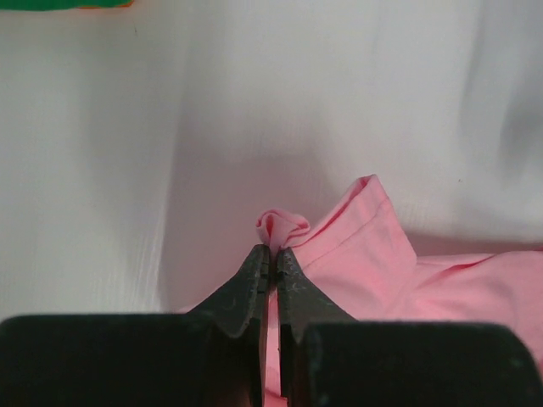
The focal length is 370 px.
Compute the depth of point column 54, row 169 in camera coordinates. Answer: 28.2 centimeters.
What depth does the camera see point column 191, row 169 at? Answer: 29.6 centimeters.
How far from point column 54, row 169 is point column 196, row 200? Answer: 11.0 centimeters.
